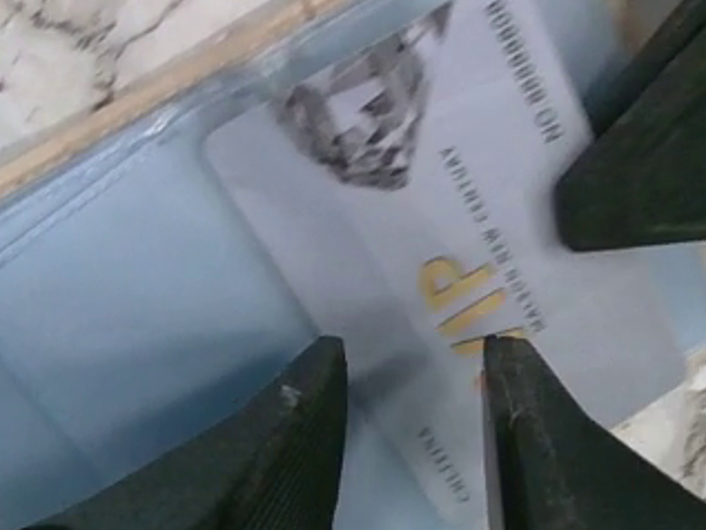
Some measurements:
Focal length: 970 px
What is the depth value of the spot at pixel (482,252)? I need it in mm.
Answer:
It's about 160 mm away.
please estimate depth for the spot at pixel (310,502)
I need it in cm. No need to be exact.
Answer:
The camera is 12 cm from the spot at pixel (310,502).
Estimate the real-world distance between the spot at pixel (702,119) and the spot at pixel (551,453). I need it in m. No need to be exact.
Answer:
The distance is about 0.07 m.
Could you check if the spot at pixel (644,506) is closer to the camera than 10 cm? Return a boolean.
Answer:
True
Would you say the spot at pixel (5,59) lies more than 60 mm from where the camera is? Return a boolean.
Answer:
True
